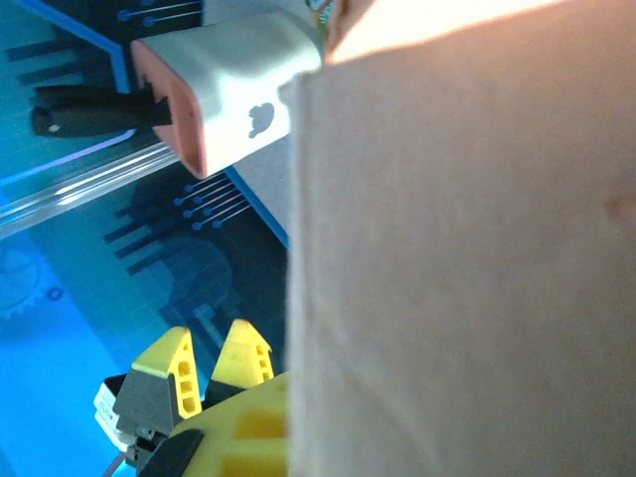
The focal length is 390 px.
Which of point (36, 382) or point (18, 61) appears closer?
point (18, 61)

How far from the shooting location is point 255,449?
0.191ft

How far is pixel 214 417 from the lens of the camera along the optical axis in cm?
6.7

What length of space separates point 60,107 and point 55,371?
1.668 feet

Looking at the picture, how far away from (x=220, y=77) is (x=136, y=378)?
300 millimetres

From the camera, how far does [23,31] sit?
52.6 cm

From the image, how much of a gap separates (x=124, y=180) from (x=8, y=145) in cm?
22.5

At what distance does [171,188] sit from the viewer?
0.883 metres

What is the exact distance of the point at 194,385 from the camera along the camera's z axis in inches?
10.16

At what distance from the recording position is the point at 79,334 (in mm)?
701

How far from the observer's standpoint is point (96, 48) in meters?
0.608

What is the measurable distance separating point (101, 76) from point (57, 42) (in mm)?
91

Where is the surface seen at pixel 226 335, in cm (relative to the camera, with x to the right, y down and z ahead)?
(-18.6, 18.5, 77.6)

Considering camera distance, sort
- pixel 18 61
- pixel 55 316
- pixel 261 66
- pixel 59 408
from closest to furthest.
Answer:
1. pixel 261 66
2. pixel 18 61
3. pixel 59 408
4. pixel 55 316

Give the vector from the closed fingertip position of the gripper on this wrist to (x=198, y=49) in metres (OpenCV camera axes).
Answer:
(-0.131, -0.242, 0.320)

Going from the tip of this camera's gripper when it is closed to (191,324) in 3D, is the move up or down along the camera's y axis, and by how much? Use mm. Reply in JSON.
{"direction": "down", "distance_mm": 127}

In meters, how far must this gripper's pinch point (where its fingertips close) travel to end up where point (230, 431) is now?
0.033

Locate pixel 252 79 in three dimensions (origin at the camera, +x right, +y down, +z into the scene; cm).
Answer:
(-7.2, -17.7, 42.1)

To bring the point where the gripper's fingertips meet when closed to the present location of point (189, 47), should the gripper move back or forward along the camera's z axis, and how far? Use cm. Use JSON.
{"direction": "forward", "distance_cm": 31.8}

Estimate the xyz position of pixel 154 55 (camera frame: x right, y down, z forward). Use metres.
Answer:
(-0.171, -0.194, 0.399)

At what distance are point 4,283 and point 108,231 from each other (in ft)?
0.643

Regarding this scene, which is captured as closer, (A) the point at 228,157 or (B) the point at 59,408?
(A) the point at 228,157

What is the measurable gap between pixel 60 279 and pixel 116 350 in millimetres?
176

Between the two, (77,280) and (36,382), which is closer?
(36,382)

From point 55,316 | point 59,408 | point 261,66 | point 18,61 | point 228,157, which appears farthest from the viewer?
point 55,316

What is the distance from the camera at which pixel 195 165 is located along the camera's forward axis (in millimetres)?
480

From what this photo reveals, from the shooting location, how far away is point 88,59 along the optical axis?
2.013 ft
